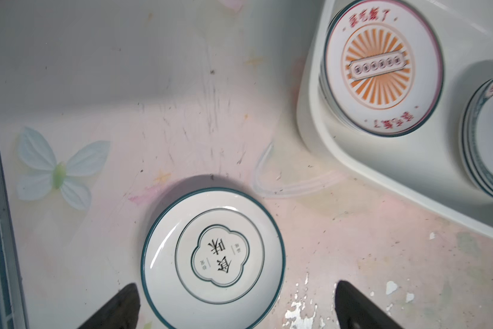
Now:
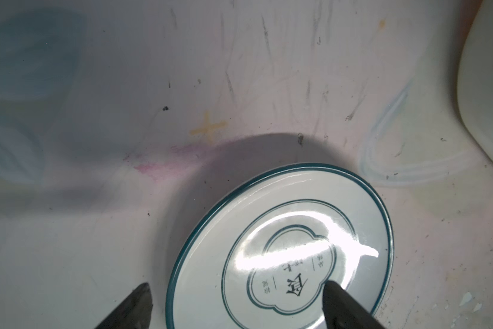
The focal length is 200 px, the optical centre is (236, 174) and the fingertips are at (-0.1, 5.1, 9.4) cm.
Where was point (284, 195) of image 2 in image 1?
[203, 206]
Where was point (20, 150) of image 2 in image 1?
[82, 195]
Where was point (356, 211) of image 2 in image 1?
[252, 214]
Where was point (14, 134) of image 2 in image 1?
[81, 189]
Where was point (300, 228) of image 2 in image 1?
[219, 226]
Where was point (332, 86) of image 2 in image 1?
[225, 149]
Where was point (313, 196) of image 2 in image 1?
[221, 206]
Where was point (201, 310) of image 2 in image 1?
[164, 279]
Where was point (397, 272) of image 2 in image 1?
[308, 260]
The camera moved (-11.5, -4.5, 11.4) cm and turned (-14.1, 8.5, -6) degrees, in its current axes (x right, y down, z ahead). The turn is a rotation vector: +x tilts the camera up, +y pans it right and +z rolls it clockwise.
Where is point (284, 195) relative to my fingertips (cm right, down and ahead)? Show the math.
Match in image 1: (203, 206)
Lens distortion: small
Corrected for the turn = (203, 206) rotated by (14.1, -8.5, 6) degrees = (171, 151)
Parallax in x = 171 - 284 = -113 px
Pixels from centre = 171 - 236 = -65 px
Depth = (focal length * move right - pixels from centre * move ahead) / parallax = (200 * (-11.5) - (-65) * 11.4) / (-113) = (-2300 - (-741)) / (-113) = -1559 / (-113) = 13.8 cm
Right of the camera = (x - centre x) * depth / focal length = (284 - 236) * 13.8 / 200 = 3.3 cm
Down from the camera = (y - centre y) * depth / focal length = (195 - 174) * 13.8 / 200 = 1.4 cm
From the fingertips = (right, down, depth) - fingertips = (3.3, 1.4, 13.8) - (-0.1, 5.1, 9.4) = (3.4, -3.7, 4.4) cm
Would closing now pinch that exact spot? no
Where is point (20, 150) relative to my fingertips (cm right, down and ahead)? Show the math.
Match in image 1: (82, 195)
Lens distortion: small, but non-square pixels can throw off triangulation
Depth by eye: about 10.5 cm
Right of the camera = (x - centre x) * depth / focal length = (20 - 236) * 10.5 / 200 = -11.3 cm
Down from the camera = (y - centre y) * depth / focal length = (150 - 174) * 10.5 / 200 = -1.3 cm
From the fingertips = (right, down, depth) - fingertips = (-11.3, -1.3, 10.5) - (-0.1, 5.1, 9.4) = (-11.2, -6.4, 1.1) cm
Would closing now pinch that exact spot? no
